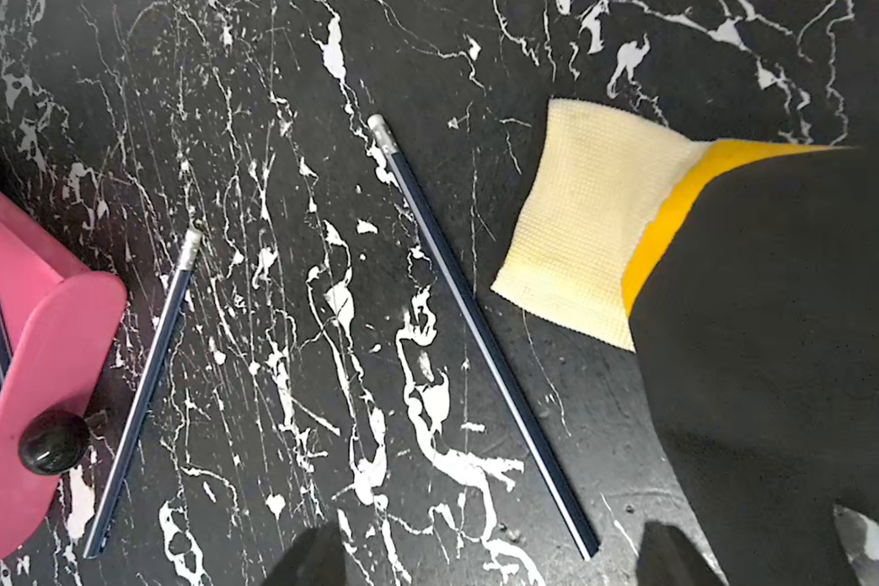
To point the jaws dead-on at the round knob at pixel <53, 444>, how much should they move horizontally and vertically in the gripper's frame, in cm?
left 23.1 centimeters, down 13.7 centimeters

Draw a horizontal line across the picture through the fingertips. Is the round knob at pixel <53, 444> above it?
yes

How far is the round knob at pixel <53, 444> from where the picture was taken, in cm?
approx. 29.6 centimeters

